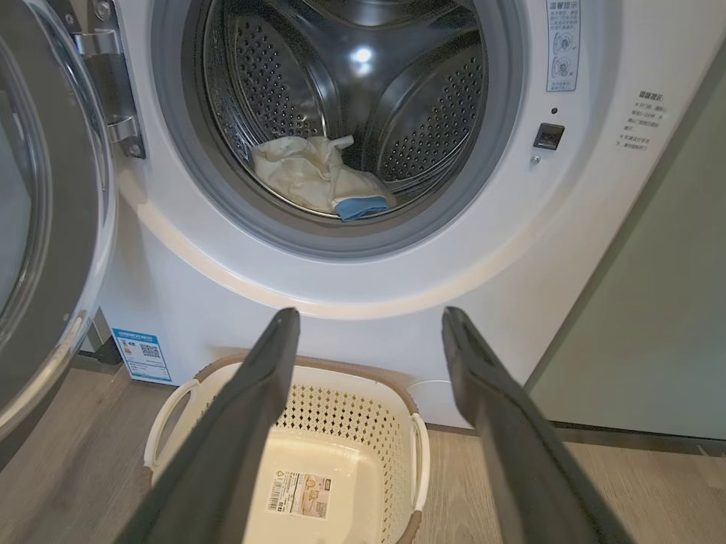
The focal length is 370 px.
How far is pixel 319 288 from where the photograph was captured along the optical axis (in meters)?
0.450

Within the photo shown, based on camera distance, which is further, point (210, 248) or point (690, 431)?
point (690, 431)

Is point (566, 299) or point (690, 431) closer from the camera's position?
point (566, 299)

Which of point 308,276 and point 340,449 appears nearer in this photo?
point 308,276

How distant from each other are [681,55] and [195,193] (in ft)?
1.435

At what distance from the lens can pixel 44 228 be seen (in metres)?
0.260

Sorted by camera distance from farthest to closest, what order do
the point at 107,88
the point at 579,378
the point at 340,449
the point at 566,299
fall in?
the point at 340,449, the point at 579,378, the point at 566,299, the point at 107,88

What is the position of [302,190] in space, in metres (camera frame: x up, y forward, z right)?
(0.107, 0.492, -0.080)

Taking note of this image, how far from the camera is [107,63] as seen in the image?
30.3 centimetres

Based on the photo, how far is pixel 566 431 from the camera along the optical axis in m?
0.607

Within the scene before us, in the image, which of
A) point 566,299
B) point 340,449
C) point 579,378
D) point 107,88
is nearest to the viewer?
point 107,88

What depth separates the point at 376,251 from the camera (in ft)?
1.357

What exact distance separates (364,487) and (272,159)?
1.510ft

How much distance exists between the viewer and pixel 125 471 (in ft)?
1.681

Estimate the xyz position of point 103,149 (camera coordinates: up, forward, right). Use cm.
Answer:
(7.6, 22.6, -16.0)

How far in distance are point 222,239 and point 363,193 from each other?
0.194 m

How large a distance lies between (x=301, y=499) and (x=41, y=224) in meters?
0.432

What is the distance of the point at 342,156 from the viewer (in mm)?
569

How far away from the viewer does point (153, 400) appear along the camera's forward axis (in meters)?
0.602

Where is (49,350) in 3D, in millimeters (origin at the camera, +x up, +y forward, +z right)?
(-47, 220, -187)

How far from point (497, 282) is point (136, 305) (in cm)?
44.7

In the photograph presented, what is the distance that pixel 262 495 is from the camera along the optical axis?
496mm

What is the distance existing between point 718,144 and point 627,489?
0.517m
